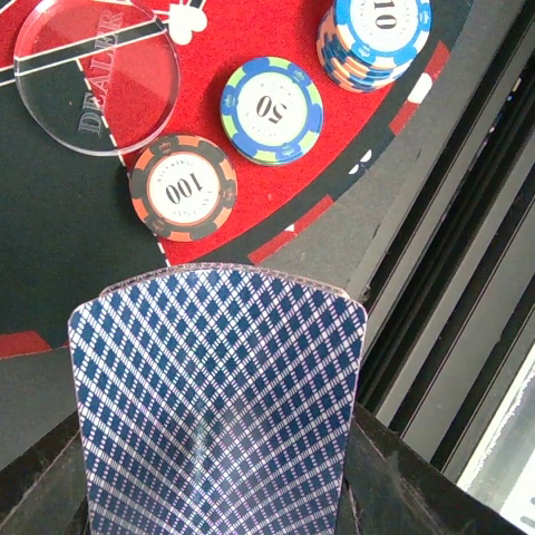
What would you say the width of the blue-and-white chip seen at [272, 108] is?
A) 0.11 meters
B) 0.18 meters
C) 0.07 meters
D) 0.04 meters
D
